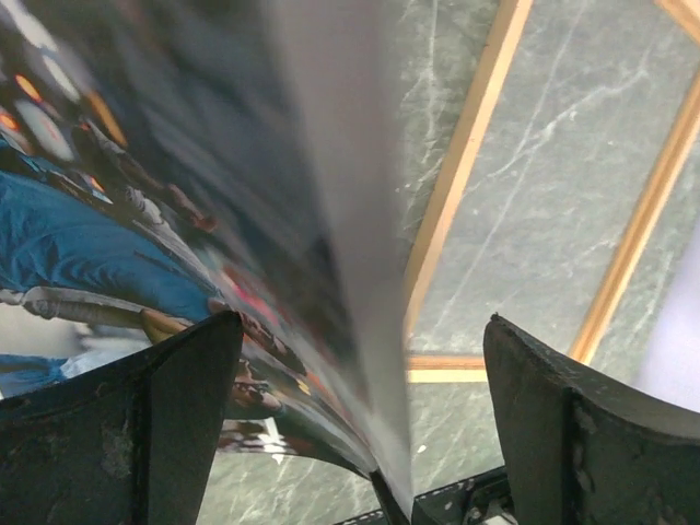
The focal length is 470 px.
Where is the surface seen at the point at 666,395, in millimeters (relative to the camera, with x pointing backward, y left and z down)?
(-743, -525, 220)

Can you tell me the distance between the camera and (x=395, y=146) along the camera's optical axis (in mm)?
369

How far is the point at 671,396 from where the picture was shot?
2.416 ft

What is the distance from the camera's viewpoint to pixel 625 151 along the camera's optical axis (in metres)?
0.508

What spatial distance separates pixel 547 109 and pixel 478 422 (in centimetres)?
36.3

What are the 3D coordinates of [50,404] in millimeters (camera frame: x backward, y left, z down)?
(-78, 48, 23)

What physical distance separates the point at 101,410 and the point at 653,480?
79mm

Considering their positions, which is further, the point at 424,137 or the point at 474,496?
the point at 474,496

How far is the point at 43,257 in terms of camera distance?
27.4 centimetres

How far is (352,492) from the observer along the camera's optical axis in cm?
49.6

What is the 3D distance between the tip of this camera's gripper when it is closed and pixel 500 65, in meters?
0.298

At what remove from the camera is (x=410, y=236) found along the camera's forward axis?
1.338 feet

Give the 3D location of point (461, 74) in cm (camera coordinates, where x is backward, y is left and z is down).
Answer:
(-37.3, -8.9, -15.0)

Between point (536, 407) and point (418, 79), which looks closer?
point (536, 407)

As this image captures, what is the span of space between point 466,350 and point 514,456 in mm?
402

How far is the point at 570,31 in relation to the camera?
409 millimetres

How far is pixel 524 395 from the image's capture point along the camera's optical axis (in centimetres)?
10.3

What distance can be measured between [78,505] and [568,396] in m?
0.080

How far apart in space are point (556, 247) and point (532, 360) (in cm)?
45.5

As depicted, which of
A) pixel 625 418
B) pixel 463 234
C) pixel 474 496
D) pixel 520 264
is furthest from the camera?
pixel 474 496

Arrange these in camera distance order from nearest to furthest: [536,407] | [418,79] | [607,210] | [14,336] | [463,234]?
[536,407] → [14,336] → [418,79] → [463,234] → [607,210]

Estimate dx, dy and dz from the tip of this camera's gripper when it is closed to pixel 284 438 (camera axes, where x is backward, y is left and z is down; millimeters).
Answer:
(-199, 51, 110)

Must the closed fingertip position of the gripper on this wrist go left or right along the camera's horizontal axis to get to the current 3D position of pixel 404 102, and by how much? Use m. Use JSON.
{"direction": "right", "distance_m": 0.038}

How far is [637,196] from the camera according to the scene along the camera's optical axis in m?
0.550

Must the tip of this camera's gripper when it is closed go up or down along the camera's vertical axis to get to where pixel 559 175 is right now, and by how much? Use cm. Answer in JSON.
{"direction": "up", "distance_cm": 10.8}

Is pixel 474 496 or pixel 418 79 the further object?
pixel 474 496

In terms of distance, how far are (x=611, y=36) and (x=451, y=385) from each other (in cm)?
38.7
